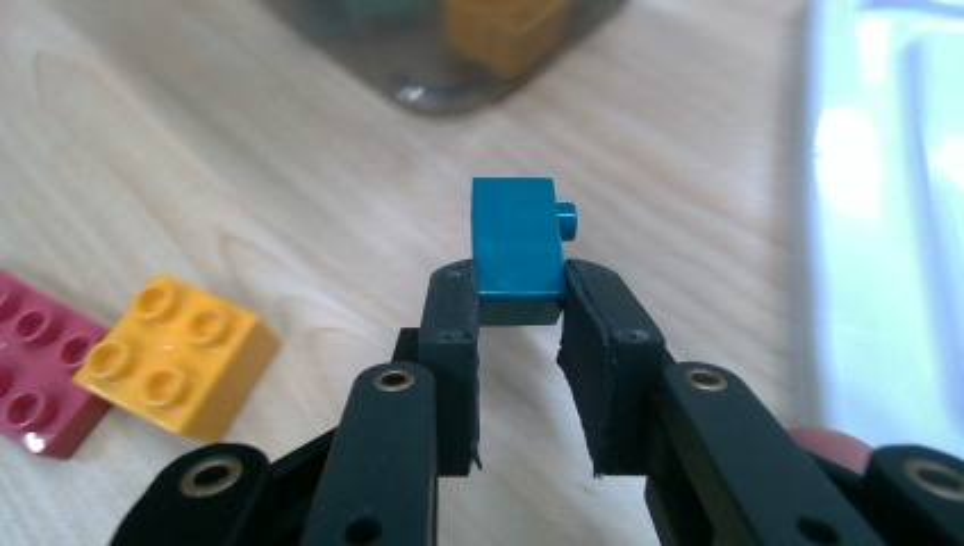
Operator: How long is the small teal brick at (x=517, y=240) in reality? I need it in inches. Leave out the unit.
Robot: 1.3
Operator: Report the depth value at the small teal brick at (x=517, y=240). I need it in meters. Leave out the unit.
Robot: 0.104
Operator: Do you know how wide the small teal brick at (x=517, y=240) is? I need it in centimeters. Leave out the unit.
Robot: 1.8
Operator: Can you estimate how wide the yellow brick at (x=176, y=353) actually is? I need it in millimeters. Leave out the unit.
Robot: 36
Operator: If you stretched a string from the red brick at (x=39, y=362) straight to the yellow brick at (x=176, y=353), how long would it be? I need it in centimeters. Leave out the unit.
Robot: 4.2
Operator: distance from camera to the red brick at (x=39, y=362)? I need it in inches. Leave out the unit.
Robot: 5.0
